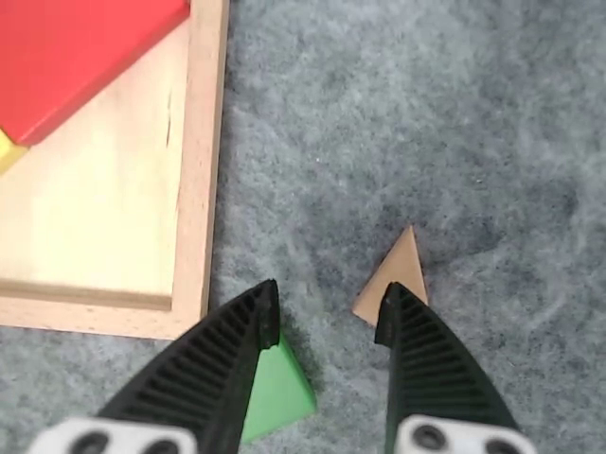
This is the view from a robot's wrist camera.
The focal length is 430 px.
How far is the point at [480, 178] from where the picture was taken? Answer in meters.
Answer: 0.144 m.
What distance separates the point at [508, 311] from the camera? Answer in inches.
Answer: 5.9 in.
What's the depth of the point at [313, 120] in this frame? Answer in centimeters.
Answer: 14.2 cm.
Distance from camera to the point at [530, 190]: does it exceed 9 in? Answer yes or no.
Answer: No.
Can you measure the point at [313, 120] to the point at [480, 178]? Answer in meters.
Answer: 0.059 m.
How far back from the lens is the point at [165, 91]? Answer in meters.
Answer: 0.139 m.
